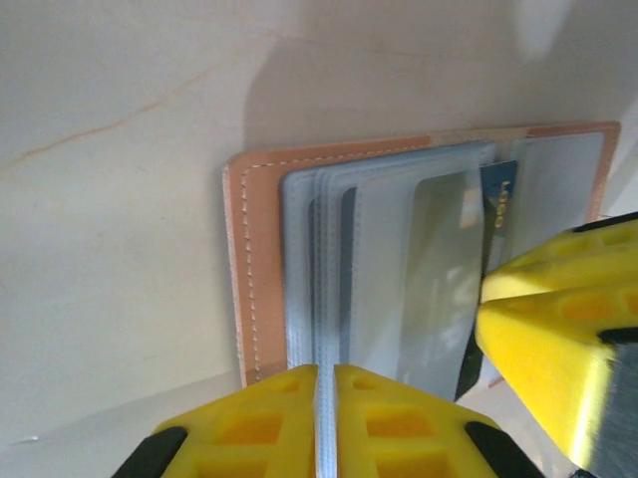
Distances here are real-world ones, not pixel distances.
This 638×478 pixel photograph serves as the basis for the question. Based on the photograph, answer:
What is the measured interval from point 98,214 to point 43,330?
0.024 m

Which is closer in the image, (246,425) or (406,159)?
(246,425)

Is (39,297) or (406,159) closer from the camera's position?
(39,297)

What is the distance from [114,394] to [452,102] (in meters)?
0.111

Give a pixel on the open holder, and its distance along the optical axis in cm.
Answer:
(249, 279), 8.6 cm

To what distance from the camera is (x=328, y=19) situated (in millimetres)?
83

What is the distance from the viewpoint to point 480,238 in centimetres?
11.7

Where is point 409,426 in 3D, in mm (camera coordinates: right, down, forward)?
(17, 35, 72)

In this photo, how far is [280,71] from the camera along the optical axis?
81 millimetres

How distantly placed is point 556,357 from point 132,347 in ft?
0.303

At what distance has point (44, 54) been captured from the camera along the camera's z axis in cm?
6.0

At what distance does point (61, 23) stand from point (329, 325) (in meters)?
0.077

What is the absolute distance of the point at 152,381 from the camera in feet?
0.285

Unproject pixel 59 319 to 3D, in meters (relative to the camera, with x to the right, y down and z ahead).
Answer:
(-0.049, 0.015, 0.073)

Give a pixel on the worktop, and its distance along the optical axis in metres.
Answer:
(120,149), 0.070 metres

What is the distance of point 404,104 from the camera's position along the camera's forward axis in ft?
0.328

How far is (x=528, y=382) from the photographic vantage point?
96 millimetres

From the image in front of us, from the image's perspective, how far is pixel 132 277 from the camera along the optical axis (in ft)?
0.255

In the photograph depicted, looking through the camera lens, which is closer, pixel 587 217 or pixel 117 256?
pixel 117 256
